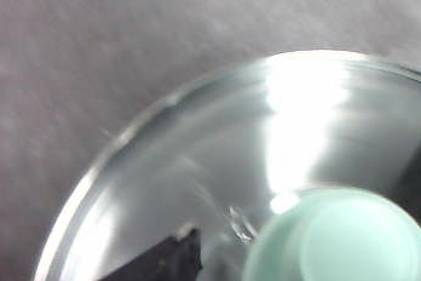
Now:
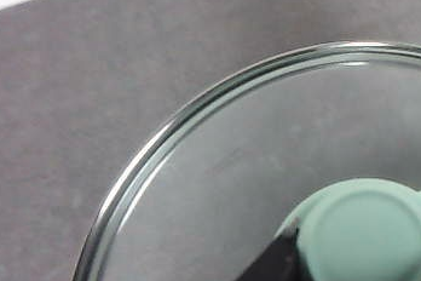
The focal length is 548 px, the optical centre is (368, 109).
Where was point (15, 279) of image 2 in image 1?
out of view
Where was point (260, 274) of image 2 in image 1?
on the gripper
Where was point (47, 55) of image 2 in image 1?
out of view
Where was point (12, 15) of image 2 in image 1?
out of view
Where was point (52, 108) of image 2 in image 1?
out of view
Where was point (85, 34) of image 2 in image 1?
out of view
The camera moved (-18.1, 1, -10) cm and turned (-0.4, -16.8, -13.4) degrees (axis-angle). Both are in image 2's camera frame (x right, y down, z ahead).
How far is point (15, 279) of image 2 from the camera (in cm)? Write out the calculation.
Match in image 1: out of view, so can't triangulate
Depth ≈ 38.2 cm
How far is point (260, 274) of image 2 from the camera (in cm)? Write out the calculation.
Match in image 1: it moves with the camera, so can't triangulate
Depth ≈ 9.7 cm
